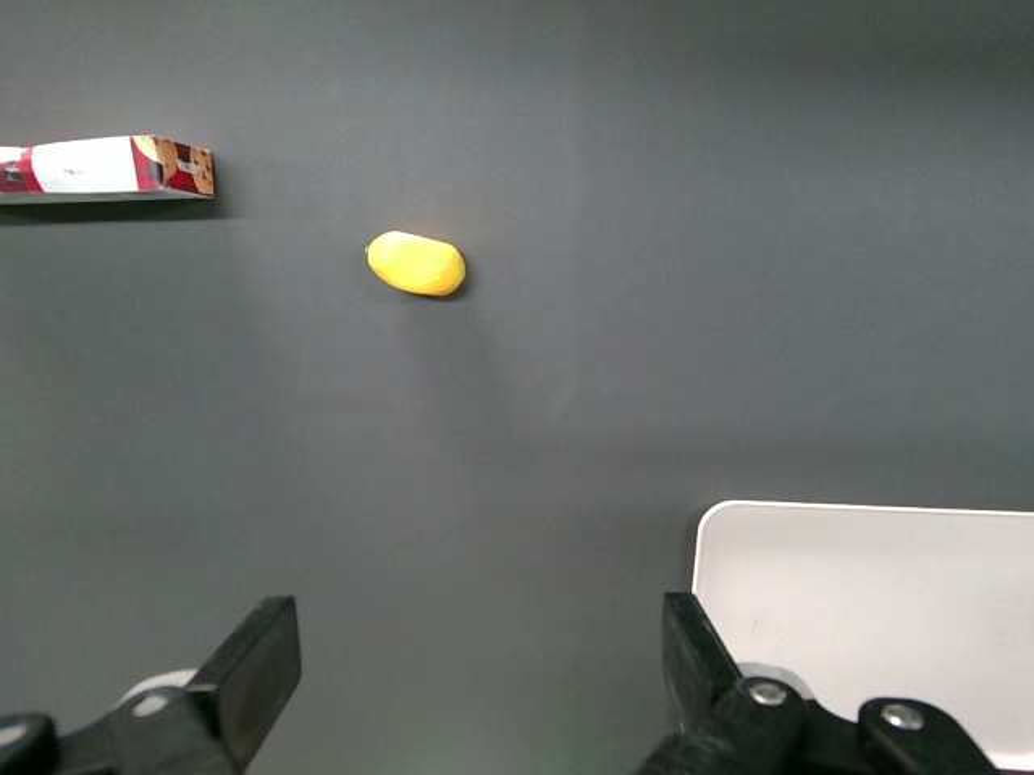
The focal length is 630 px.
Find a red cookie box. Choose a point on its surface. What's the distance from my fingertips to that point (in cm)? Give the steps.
Where the fingertips would meet: at (475, 596), depth ~ 16.3 cm
Red cookie box: at (109, 165), depth ~ 48.3 cm
Forward = object depth - fingertip depth = 48.3 - 16.3 = 32.0 cm
Right of the fingertips ~ -30.8 cm
Down from the fingertips ~ -23.1 cm
Straight-line distance = sqrt(forward**2 + right**2 + down**2) = sqrt(32.0**2 + (-30.8)**2 + (-23.1)**2) = 50.1 cm
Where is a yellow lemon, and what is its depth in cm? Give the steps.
Position in the image: (414, 262)
Edges: (366, 252), (465, 277)
Span in pixels = sqrt((465 - 366)**2 + (277 - 252)**2) = 102 px
Actual span ~ 8.8 cm
Depth = focal length * actual span / span in pixels = 630 * 8.8 / 102 = 54.4 cm
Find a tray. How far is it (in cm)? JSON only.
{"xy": [873, 598], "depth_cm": 61.1}
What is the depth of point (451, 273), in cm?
54.5
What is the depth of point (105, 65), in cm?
54.3
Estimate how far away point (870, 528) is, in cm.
59.9
